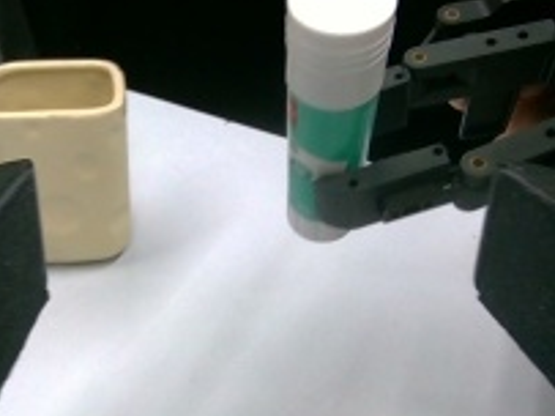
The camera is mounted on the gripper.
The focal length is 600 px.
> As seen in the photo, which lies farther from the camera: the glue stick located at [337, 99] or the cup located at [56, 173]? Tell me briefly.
The cup, it's more distant.
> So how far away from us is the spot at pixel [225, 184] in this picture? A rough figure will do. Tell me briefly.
467 mm.
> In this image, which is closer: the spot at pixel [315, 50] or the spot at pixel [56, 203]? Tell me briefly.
The spot at pixel [315, 50] is closest.
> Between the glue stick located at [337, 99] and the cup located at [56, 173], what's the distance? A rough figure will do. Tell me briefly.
Somewhere around 219 mm.
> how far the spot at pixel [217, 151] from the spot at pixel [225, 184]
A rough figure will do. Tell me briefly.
My estimate is 50 mm.
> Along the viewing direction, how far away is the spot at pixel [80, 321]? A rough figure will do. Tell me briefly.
Roughly 332 mm.
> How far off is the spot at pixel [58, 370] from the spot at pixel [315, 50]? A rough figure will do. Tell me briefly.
Around 235 mm.
